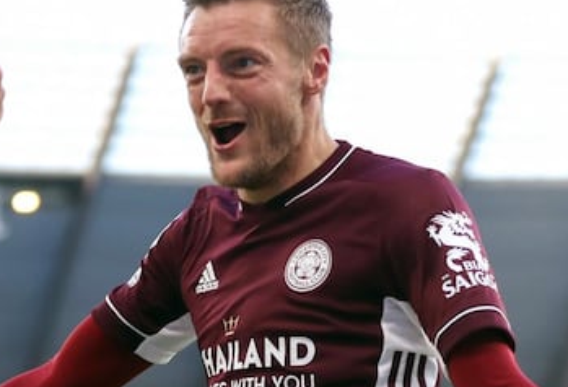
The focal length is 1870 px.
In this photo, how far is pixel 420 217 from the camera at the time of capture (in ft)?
13.4

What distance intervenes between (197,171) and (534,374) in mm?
6490

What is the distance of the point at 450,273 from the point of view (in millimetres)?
3961

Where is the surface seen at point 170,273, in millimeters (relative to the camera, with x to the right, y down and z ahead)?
(-280, 198, 4601)

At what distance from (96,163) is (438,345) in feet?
71.6

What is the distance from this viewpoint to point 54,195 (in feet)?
84.5

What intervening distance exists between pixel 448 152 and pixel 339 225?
2246 centimetres

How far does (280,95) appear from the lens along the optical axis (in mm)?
4360

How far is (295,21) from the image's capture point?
4456 mm

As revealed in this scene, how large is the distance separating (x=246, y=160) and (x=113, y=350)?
2.17ft

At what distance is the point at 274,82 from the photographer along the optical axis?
4360 mm

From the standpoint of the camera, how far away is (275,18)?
4.41 meters

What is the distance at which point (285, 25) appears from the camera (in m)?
4.43

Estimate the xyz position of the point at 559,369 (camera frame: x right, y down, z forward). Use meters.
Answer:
(4.21, 2.71, 28.92)

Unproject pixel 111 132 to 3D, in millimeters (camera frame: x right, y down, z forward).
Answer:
(-2332, -829, 25272)

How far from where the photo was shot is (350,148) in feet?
14.6

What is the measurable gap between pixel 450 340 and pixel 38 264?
75.0 feet

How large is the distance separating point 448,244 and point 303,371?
0.42m

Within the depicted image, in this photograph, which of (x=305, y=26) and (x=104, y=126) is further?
(x=104, y=126)
